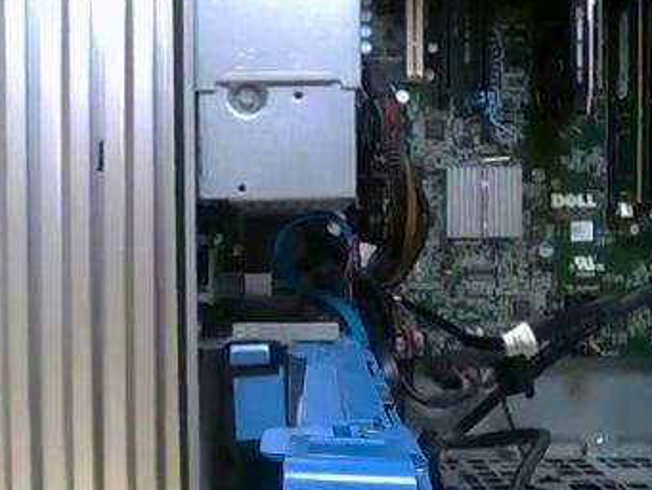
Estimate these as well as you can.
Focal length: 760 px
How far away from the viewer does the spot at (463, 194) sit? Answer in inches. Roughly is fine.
17

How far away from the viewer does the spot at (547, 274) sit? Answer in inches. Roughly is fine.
18

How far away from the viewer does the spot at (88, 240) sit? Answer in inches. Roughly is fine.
18

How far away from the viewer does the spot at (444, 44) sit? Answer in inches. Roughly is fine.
17

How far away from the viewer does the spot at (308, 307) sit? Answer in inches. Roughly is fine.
15

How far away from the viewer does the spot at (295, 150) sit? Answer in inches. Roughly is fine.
12

